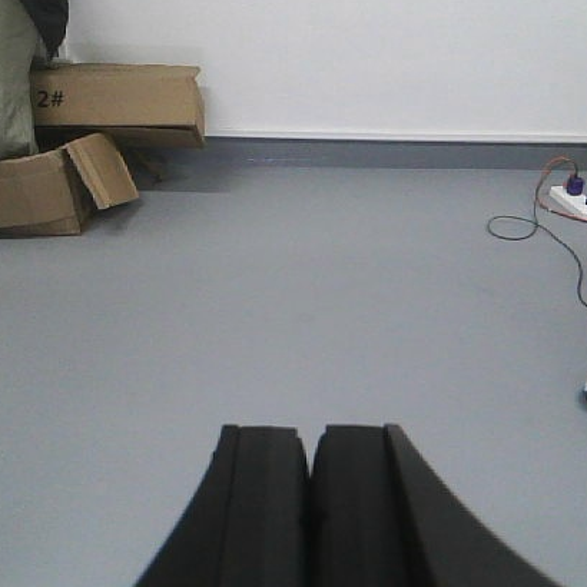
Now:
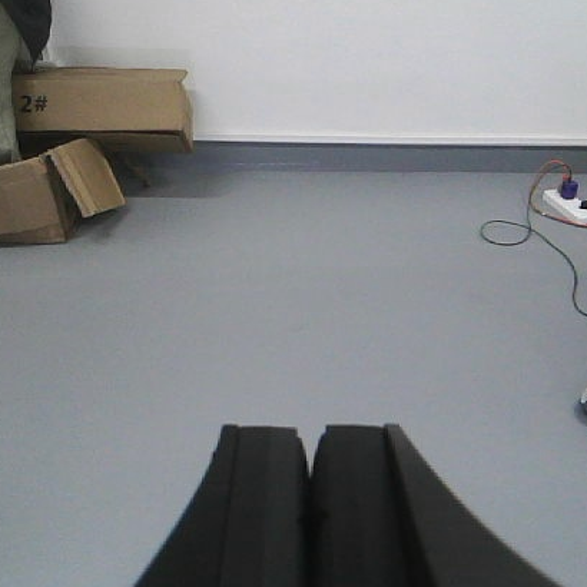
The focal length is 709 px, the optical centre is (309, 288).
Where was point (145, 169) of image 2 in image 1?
[158, 164]
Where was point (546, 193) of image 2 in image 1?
[552, 190]
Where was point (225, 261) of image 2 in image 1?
[236, 253]
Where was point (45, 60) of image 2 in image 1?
[61, 57]
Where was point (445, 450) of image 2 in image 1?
[451, 435]
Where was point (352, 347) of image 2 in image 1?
[361, 336]
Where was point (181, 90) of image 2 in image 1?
[193, 87]
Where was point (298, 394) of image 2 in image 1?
[307, 380]
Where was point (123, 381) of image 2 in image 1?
[138, 367]
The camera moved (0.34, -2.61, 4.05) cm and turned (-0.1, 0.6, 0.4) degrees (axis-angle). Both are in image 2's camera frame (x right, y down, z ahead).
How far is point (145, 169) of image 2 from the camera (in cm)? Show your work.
In image 1: (158, 164)
Lens distortion: small
With the camera's turn undone = (158, 164) rotated by (0.1, -0.6, -0.4) degrees = (149, 164)
Parallax in y = 164 - 169 = -5 px, too small to triangulate
Depth ≈ 250.3 cm
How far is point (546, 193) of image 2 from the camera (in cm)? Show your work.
In image 1: (552, 190)
Lens distortion: small
With the camera's turn undone = (552, 190) rotated by (0.1, -0.6, -0.4) degrees = (543, 187)
Parallax in y = 187 - 193 = -6 px, too small to triangulate
Depth ≈ 236.5 cm
